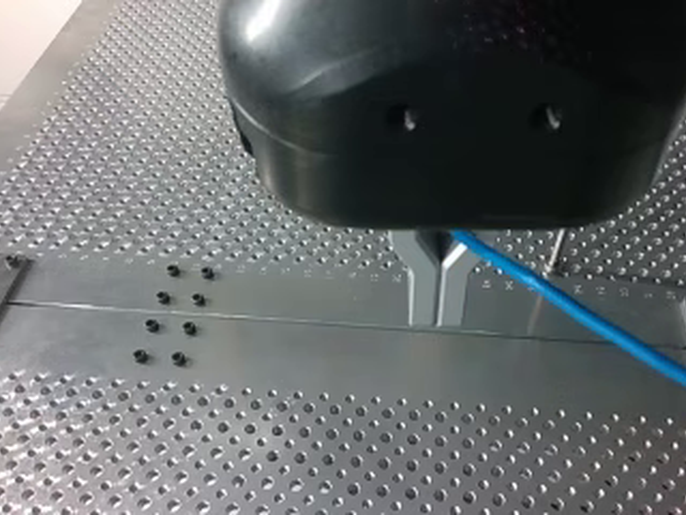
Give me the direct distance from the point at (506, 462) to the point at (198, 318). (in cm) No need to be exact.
~27 centimeters

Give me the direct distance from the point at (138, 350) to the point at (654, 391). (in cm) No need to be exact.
~41 centimeters

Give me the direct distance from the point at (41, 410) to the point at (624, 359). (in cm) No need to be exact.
~45 centimeters

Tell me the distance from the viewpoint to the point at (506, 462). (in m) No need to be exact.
~0.45 meters

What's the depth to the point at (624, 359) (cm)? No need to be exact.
~51 centimeters

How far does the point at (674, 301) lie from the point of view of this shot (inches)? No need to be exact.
~22 inches

